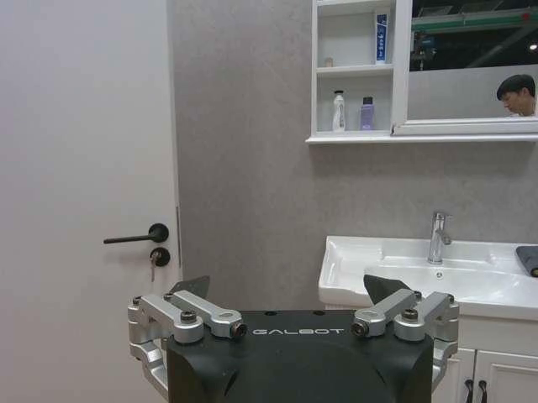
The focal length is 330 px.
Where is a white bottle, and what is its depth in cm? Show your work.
Pixel: (339, 121)
Edges: (339, 91), (339, 131)
Apparent size = 131 - 91 = 40 px
True size ≈ 13.5 cm
Distance = focal length × true size / apparent size = 330 × 13.5 / 40 = 111.4 cm
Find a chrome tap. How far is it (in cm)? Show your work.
Pixel: (440, 237)
Edges: (437, 264), (444, 213)
Apparent size = √((444 - 437)² + (264 - 213)²) = 51 px
True size ≈ 18.3 cm
Distance = focal length × true size / apparent size = 330 × 18.3 / 51 = 118.4 cm
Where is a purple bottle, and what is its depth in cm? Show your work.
Pixel: (366, 109)
Edges: (367, 96), (367, 129)
Apparent size = 129 - 96 = 33 px
True size ≈ 10.9 cm
Distance = focal length × true size / apparent size = 330 × 10.9 / 33 = 109.0 cm
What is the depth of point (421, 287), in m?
1.116
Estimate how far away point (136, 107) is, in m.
0.781
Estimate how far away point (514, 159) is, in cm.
112.2
